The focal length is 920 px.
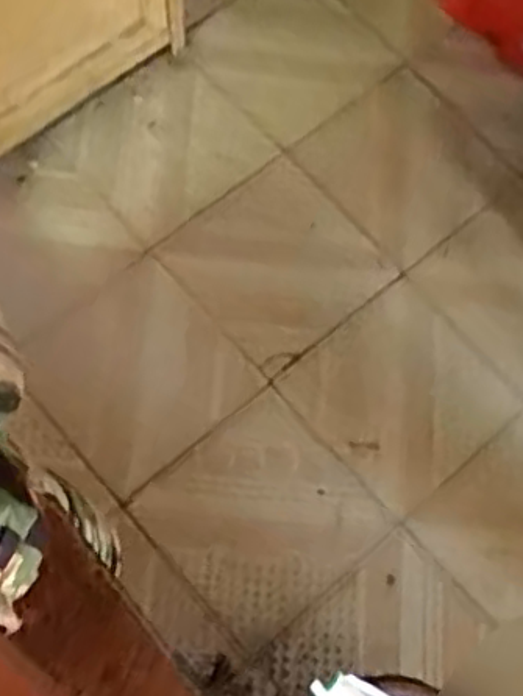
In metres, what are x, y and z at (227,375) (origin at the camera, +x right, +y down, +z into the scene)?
(-0.049, 0.042, 1.363)

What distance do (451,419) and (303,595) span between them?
1.113 feet

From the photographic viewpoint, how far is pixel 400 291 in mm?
1387

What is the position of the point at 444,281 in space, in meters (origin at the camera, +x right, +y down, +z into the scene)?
(0.277, -0.098, 1.384)

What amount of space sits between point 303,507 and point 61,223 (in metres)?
0.58

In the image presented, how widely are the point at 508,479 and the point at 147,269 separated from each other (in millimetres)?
624

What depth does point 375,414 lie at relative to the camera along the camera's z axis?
1.33 m

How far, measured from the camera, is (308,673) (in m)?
1.22

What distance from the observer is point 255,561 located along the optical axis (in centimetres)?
128.3

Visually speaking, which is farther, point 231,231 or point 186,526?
point 231,231

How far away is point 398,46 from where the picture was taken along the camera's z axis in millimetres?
1473

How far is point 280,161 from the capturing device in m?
1.45

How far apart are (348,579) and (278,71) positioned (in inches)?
31.38

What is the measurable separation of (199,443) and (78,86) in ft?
1.89

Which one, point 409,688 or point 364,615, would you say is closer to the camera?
point 409,688

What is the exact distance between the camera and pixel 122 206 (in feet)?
4.79

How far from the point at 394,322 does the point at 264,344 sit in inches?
7.81

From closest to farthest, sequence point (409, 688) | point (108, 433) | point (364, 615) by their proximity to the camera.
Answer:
point (409, 688)
point (364, 615)
point (108, 433)

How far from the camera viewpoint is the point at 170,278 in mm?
1405

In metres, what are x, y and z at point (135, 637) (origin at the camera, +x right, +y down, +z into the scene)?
(-0.071, 0.165, 0.513)

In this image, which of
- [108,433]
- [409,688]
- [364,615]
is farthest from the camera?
[108,433]

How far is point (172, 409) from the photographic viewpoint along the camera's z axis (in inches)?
53.96

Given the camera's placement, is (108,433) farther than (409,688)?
Yes
